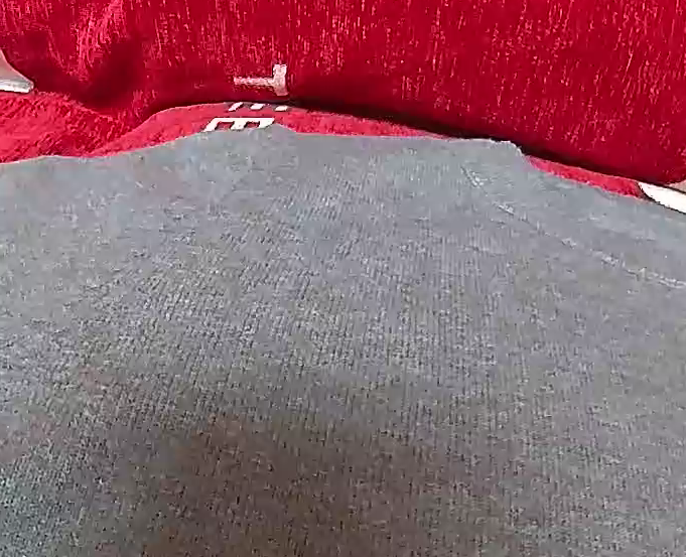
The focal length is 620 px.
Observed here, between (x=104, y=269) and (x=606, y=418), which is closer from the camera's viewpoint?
(x=606, y=418)

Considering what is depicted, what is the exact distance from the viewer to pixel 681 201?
0.948ft

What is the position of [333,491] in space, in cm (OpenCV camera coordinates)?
(-0.1, 4.2, 11.8)

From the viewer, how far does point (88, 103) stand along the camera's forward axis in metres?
0.353

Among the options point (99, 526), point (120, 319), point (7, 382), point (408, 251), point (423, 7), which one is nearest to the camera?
point (99, 526)

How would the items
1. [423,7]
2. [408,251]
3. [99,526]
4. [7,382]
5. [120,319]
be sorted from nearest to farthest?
[99,526] → [7,382] → [120,319] → [408,251] → [423,7]

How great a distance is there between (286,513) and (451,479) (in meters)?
0.036

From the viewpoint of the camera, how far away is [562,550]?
0.113 metres

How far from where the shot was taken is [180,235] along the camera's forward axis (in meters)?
0.189

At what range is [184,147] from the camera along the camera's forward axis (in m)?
0.235

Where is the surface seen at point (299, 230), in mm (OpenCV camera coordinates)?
(-13, -15, 196)

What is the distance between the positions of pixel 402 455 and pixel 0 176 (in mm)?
187

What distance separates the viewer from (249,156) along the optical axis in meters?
0.231

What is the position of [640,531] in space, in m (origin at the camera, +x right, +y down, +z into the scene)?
(0.068, 0.051, 0.119)

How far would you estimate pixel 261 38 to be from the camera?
296mm

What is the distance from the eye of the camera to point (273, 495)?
116 mm

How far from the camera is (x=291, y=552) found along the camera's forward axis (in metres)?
0.106

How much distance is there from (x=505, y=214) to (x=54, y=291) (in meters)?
0.155

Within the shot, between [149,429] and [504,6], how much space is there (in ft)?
0.778

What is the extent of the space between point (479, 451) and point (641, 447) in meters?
0.045

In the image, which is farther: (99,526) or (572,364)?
(572,364)

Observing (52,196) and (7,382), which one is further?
(52,196)

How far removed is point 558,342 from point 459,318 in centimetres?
2.9
